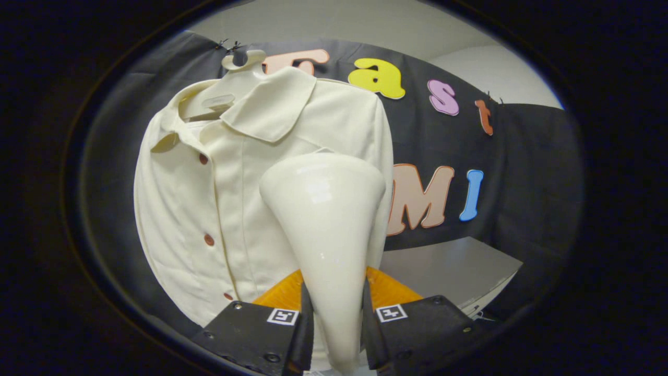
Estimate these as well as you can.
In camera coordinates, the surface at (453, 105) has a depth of 558 mm.
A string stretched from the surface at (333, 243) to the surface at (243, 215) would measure 99 mm.
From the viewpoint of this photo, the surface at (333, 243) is 102 mm away.
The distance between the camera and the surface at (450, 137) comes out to 582 mm.
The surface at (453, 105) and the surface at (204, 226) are 973 mm apart.
